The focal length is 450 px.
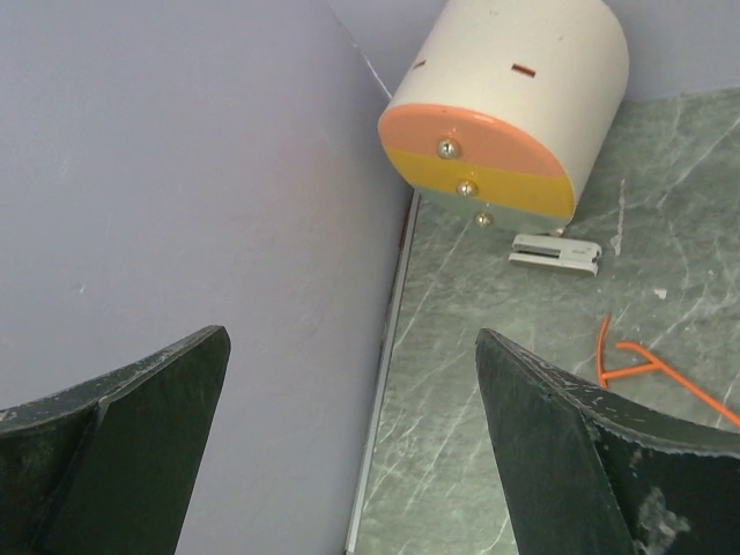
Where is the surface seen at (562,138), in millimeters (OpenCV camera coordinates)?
(179, -132, 417)

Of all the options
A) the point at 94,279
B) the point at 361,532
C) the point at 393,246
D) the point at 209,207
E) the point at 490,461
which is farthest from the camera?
the point at 393,246

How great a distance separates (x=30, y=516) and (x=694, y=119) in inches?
28.14

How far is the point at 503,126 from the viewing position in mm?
404

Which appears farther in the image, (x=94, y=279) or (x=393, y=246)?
(x=393, y=246)

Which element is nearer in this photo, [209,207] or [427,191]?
[209,207]

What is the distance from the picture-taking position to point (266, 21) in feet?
1.52

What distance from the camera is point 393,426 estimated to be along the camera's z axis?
0.60m

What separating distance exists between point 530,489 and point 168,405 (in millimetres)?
90

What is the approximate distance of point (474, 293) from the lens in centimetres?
61.7

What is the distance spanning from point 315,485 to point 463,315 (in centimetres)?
28.6

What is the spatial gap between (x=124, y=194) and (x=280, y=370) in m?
0.24

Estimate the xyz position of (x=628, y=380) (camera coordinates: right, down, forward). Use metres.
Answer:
(0.287, 0.111, 0.496)

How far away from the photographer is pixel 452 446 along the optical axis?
0.56 metres

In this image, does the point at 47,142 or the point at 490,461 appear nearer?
the point at 47,142

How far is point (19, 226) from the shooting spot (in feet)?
0.91

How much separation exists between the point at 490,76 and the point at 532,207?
15.8cm

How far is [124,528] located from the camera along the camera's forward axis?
0.09 m

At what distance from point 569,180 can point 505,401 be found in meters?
0.37

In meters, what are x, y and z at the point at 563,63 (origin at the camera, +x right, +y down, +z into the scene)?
(0.181, -0.202, 0.416)

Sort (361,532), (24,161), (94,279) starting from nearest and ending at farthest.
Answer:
(24,161), (94,279), (361,532)

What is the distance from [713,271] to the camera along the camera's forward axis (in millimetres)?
495

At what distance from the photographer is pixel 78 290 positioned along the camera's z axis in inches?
12.16
